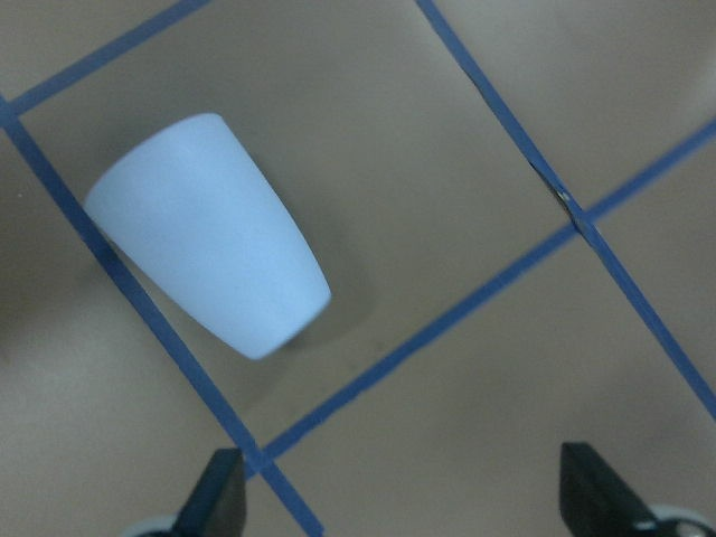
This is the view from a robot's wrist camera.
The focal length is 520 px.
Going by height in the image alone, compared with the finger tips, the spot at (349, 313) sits higher.
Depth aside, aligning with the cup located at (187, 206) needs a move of 8.7 centimeters left and 7.8 centimeters up.
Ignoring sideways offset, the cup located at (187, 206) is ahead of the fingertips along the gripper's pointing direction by 7.1 centimeters.
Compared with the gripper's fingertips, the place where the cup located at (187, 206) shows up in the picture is higher.
